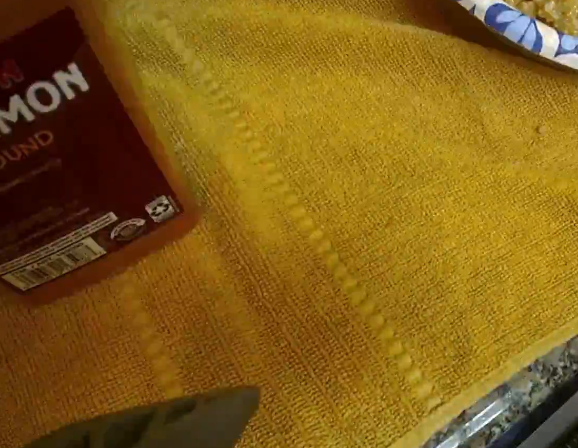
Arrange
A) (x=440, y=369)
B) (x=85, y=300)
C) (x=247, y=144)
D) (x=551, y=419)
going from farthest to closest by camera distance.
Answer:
(x=551, y=419) > (x=247, y=144) > (x=85, y=300) > (x=440, y=369)

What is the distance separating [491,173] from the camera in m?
0.212

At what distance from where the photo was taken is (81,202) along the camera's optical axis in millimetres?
162

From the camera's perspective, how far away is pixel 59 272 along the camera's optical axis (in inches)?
7.30

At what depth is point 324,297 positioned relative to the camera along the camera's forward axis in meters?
0.196

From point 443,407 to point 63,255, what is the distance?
14.0 cm

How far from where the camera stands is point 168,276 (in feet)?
0.672

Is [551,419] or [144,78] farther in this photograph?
[551,419]

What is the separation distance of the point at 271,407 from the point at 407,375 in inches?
1.96

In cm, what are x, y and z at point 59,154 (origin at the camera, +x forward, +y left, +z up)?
(14.1, 6.0, 1.8)

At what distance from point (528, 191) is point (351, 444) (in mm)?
128

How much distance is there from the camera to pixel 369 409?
0.178m

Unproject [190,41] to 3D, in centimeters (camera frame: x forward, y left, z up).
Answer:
(24.5, 4.6, 8.3)

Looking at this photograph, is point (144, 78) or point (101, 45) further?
point (144, 78)

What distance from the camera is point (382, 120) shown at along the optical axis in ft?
0.747

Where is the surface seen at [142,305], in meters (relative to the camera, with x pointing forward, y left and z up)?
(0.201, 0.055, -0.030)

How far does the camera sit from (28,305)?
20.3 centimetres

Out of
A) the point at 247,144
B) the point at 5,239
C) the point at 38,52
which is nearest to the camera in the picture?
the point at 38,52

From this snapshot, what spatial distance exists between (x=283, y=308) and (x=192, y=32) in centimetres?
13.6

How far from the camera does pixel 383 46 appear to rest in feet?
0.775

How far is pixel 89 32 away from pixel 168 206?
7.7cm

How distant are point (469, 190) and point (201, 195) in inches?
4.38

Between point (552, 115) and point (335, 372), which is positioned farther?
point (552, 115)
